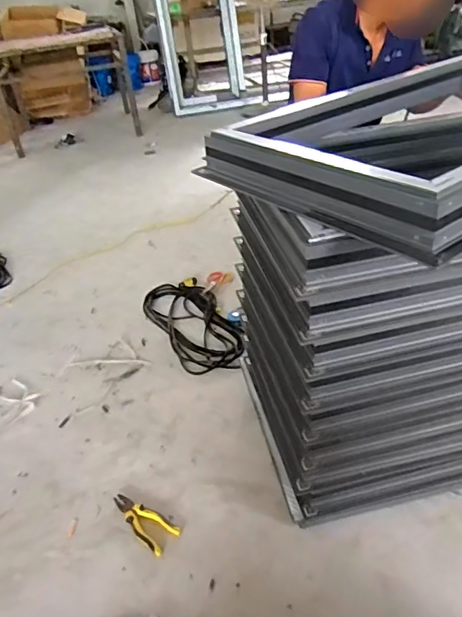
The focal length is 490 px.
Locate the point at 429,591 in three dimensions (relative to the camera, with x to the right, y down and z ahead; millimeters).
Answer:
(370, 527, 909)

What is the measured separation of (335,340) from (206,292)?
1132mm

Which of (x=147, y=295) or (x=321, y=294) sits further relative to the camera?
(x=147, y=295)

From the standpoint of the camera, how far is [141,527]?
1.11 m

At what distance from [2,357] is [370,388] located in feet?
4.48

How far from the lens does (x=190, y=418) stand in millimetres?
1390

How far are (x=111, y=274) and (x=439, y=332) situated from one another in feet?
4.92

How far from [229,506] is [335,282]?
69.2 centimetres

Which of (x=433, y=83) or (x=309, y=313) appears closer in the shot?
(x=309, y=313)

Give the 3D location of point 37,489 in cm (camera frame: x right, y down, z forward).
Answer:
(-49.0, 46.0, 123.8)

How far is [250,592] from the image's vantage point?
3.261 feet

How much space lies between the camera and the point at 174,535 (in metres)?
1.11

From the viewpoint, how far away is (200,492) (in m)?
1.20

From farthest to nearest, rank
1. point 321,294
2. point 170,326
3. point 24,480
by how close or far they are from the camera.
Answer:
point 170,326
point 24,480
point 321,294

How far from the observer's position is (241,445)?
1.29 m

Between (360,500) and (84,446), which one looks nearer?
(360,500)

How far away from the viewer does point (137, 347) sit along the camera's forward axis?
5.567 feet

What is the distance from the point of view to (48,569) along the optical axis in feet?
3.39

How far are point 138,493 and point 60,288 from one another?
1075 mm

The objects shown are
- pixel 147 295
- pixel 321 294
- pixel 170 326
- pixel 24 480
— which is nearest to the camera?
pixel 321 294

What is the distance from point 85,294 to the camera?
1978mm

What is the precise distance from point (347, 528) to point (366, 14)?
136.6 cm

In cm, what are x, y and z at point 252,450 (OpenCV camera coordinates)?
(5.7, 37.2, 127.6)
